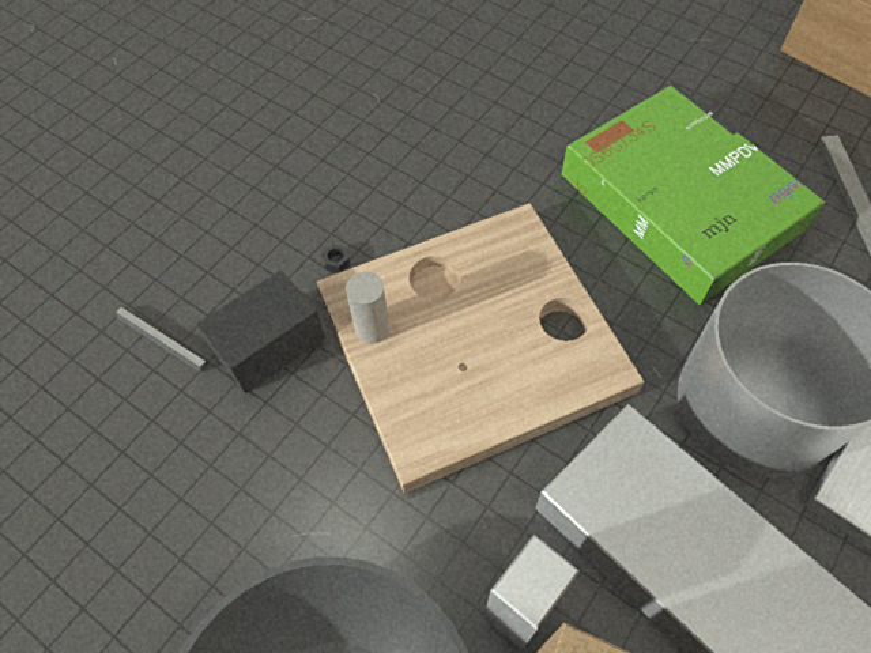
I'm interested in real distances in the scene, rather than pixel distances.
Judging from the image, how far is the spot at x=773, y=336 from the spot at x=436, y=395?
169 mm
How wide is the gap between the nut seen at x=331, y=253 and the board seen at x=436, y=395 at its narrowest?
8 mm
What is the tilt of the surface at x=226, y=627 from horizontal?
62 degrees
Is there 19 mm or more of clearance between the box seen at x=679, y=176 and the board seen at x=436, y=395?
yes
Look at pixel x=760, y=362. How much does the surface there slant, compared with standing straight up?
90 degrees
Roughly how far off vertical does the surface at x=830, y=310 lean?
1 degree
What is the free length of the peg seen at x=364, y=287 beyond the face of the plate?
37 mm
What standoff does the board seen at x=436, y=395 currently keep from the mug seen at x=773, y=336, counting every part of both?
18 mm
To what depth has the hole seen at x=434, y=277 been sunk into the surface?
9 mm
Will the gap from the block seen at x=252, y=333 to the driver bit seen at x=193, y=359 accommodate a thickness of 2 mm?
yes
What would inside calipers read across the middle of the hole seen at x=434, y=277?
26 mm
